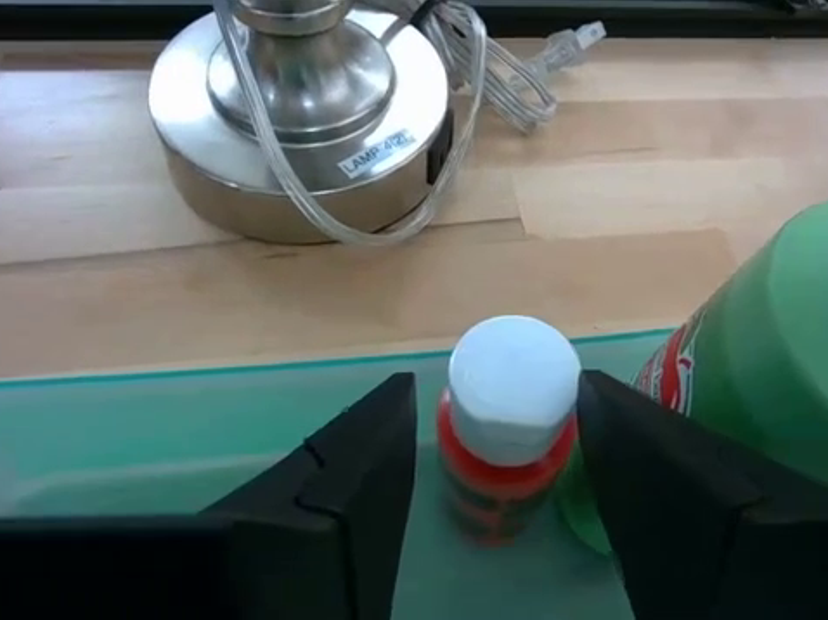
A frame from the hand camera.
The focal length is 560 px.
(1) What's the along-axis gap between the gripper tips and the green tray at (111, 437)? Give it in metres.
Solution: In the gripper's forward direction, the gap from the tips to the green tray at (111, 437) measures 0.070 m.
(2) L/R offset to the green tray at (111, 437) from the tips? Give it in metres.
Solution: The left/right displacement of the green tray at (111, 437) relative to the tool tip is 0.132 m left.
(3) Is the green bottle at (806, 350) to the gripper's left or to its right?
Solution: To bring the tool in line with the green bottle at (806, 350), nudge it right.
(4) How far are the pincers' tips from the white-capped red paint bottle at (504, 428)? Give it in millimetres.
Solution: The white-capped red paint bottle at (504, 428) lies roughly 6 mm from the fingertips.
